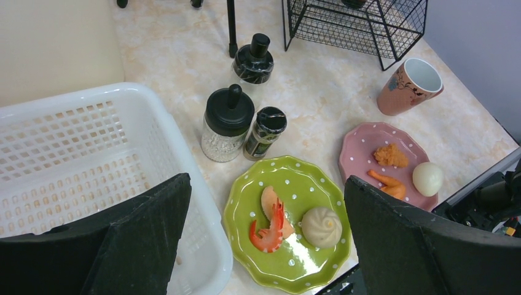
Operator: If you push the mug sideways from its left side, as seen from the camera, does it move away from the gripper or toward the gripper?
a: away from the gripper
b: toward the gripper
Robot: a
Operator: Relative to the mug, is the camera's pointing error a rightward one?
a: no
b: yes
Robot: a
